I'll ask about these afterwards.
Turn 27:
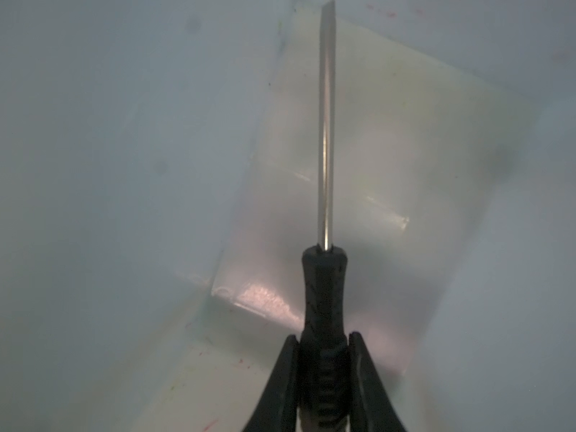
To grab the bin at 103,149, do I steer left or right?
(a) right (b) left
b
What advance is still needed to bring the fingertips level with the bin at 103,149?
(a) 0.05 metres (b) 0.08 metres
a
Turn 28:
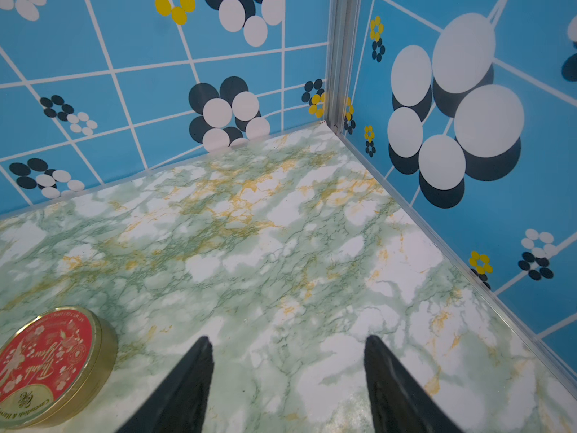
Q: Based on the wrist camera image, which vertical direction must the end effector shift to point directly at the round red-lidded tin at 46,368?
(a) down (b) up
a
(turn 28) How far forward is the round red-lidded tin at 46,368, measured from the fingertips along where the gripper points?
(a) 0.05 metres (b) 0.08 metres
b
